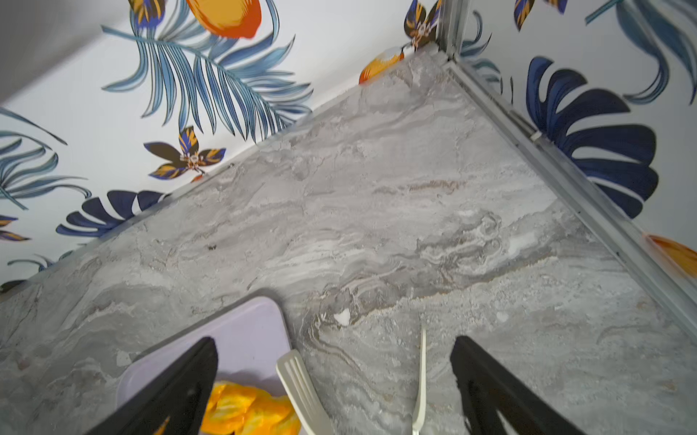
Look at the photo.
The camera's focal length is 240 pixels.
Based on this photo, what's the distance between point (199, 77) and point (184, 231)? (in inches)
I'd say 9.3 inches.
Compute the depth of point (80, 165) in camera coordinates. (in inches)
15.2 inches, roughly.
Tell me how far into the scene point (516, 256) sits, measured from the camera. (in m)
The depth is 0.276 meters.
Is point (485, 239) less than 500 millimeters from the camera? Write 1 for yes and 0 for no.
1
